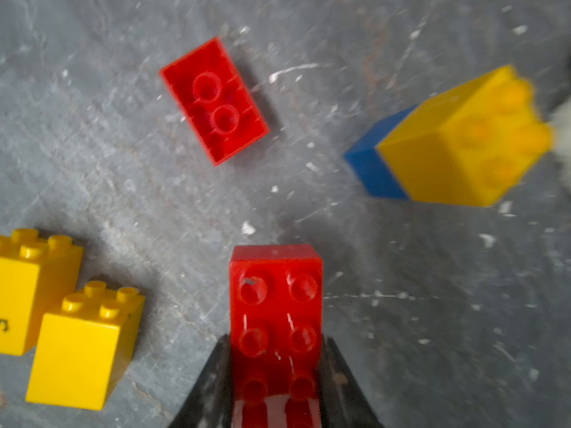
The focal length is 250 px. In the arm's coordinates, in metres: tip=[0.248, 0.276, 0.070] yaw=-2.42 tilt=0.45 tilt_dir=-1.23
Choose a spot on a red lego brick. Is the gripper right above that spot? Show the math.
Red lego brick: at (202, 79)
Going straight down, the gripper lands at: (282, 348)
Gap right in the image ≈ -0.032 m
Gap up in the image ≈ 0.106 m
Image right, in the arm's axes = (cos(yaw), sin(yaw)) = (cos(-2.42), sin(-2.42)) = (-0.751, -0.661)
Image up, in the arm's axes = (-sin(yaw), cos(yaw)) = (0.661, -0.751)
Move = gap right * image right + gap up * image up = -0.032 * (-0.751, -0.661) + 0.106 * (0.661, -0.751) = (0.094, -0.058) m
Target = tip + move = (0.248, 0.276) + (0.094, -0.058) = (0.342, 0.218) m
Distance to move = sqrt(0.094^2 + (-0.058)^2) = 0.110 m
Lined up (within 0.02 m)? 0.110 >= 0.02, so no
